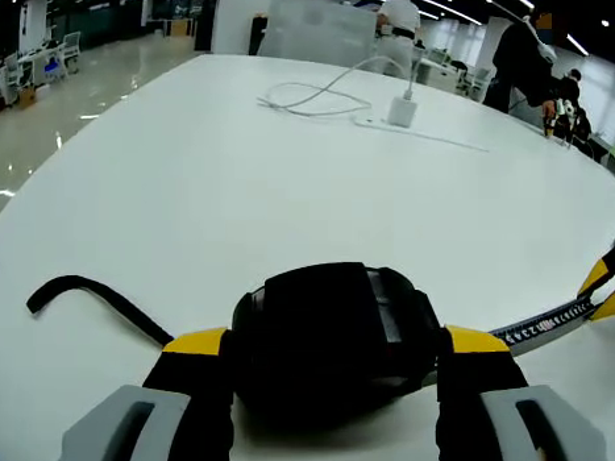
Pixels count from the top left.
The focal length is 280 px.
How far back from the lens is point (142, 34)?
Approx. 354.9 cm.
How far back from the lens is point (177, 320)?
Approx. 15.3 cm.
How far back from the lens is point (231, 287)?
Approx. 17.8 cm.
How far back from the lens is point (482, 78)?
Approx. 372.0 cm.
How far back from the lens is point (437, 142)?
Approx. 43.3 cm.
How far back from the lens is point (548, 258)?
Approx. 23.5 cm.
